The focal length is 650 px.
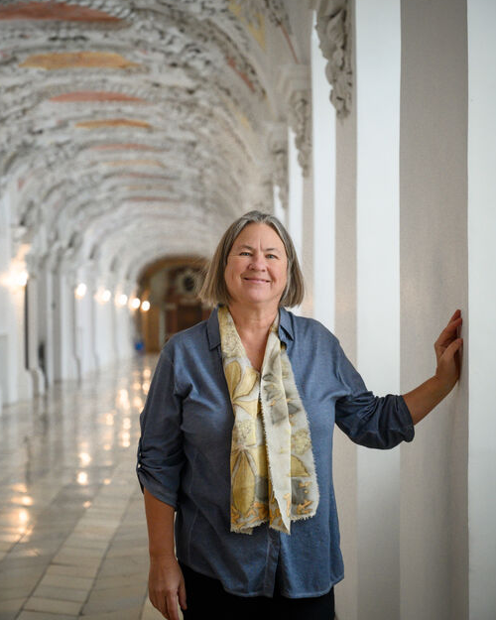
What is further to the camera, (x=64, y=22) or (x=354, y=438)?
(x=64, y=22)

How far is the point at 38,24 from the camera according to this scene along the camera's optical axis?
34.3 feet

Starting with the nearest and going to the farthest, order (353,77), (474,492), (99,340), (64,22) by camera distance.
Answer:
1. (474,492)
2. (353,77)
3. (64,22)
4. (99,340)

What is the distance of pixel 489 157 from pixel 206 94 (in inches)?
465

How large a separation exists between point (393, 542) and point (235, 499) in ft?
7.14

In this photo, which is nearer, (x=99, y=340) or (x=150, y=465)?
(x=150, y=465)

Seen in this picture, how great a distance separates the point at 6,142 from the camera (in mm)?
15082

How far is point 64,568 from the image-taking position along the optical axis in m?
5.34

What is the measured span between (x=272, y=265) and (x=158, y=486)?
869 millimetres

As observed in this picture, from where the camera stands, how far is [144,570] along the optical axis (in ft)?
17.5

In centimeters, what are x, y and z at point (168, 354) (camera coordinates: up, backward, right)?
(-15, -226, -28)

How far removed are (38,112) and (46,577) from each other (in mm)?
11709

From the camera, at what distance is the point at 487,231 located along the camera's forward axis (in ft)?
7.09

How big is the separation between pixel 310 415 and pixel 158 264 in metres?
44.5

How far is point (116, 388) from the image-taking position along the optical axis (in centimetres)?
1985

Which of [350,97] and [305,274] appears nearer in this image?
[350,97]

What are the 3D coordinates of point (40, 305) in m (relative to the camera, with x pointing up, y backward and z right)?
(0.17, -21.79, -6.93)

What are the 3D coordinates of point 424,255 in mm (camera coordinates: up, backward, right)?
(229, -2743, 740)

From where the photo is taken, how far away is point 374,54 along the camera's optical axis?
13.4 ft

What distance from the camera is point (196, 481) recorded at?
7.30 ft

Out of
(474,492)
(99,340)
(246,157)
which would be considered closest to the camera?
(474,492)

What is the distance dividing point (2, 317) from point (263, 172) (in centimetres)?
788

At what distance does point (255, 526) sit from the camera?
2.14 m
